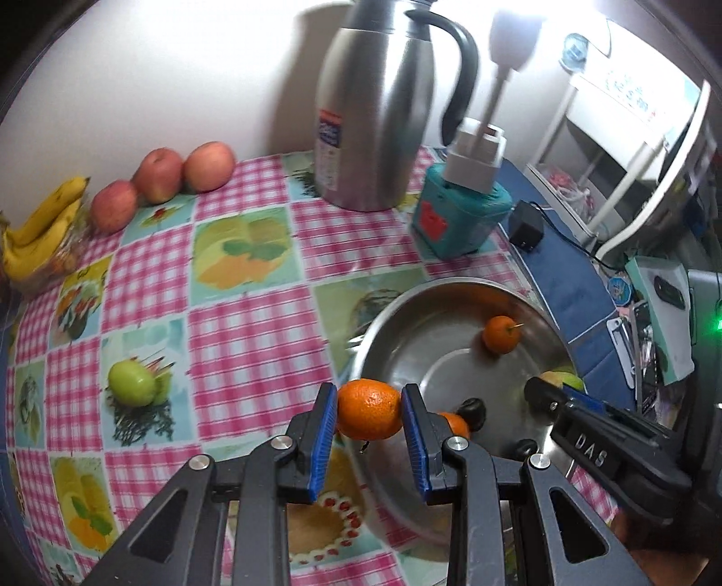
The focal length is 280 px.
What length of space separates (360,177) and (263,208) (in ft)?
0.40

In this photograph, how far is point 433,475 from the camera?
0.214 feet

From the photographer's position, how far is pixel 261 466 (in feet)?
0.21

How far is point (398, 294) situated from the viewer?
26.9cm

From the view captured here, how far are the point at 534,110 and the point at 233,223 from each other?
0.61m

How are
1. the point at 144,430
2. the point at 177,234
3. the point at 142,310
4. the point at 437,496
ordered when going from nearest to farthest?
the point at 437,496, the point at 144,430, the point at 142,310, the point at 177,234

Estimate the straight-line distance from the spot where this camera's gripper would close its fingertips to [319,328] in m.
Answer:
0.12

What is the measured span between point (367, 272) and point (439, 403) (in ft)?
0.47

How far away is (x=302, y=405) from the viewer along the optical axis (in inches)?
8.26

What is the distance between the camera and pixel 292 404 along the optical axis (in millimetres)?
209

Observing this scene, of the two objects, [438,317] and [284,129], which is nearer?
[438,317]

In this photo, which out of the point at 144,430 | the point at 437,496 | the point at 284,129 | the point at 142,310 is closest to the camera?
the point at 437,496

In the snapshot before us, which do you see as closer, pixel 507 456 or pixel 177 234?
pixel 507 456

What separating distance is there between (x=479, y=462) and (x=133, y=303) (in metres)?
0.33

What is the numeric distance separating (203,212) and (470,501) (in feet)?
1.21

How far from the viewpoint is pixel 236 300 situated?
241 mm

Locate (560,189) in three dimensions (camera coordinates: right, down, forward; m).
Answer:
(0.397, -0.262, 0.418)

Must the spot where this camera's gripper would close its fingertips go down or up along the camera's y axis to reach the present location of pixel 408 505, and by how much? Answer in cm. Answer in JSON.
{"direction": "down", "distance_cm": 9.9}

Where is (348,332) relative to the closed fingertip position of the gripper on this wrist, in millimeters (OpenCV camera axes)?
(-15, -22, 113)

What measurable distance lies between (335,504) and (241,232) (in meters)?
0.28

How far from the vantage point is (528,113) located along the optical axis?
1.266 feet

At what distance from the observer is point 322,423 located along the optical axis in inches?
3.38

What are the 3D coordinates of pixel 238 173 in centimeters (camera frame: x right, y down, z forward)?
(-18.2, -20.7, 32.9)

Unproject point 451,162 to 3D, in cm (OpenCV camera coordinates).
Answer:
(7.5, -13.7, 20.8)

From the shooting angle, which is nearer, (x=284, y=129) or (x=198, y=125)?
(x=198, y=125)

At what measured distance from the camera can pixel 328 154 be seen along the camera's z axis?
0.854 ft

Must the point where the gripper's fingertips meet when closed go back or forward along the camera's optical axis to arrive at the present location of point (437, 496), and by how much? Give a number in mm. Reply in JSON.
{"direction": "back", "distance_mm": 70}
